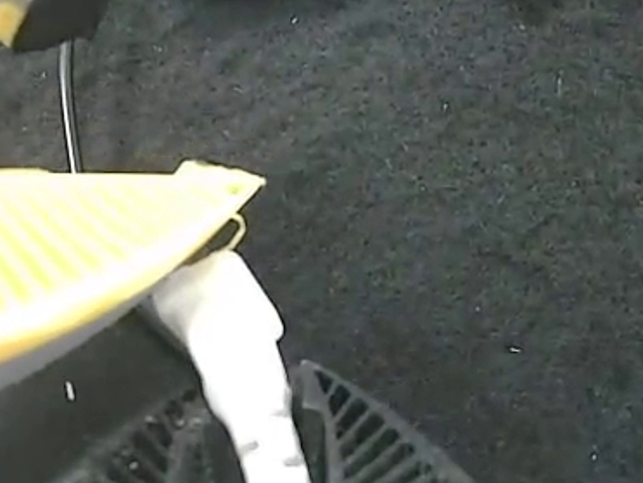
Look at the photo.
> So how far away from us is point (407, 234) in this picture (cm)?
18.7 centimeters
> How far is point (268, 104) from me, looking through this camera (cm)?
19.6 centimeters
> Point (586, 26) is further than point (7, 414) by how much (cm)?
3.5 centimeters
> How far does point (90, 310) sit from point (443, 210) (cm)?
11.5 centimeters
